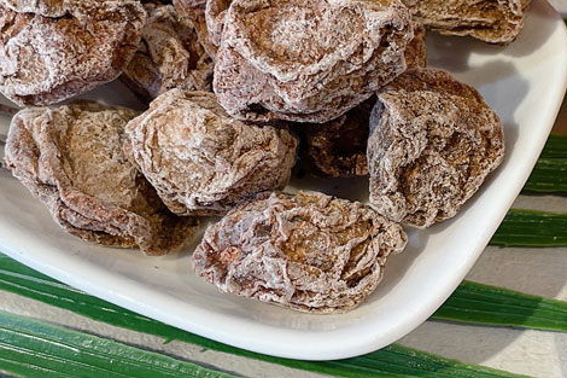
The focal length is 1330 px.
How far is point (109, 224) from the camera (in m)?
0.249
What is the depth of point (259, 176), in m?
0.247
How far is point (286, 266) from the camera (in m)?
0.236
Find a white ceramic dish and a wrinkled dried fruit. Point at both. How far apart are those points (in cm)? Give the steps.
White ceramic dish: pixel (258, 323), depth ≈ 24.1 cm
Wrinkled dried fruit: pixel (299, 250), depth ≈ 23.9 cm
Offset in the image plane ≈ 1.5 cm
Depth offset = 24.1 − 23.9 = 0.2 cm
Distance = √(offset in the image plane² + depth offset²) = √(1.5² + 0.2²) = 1.5 cm
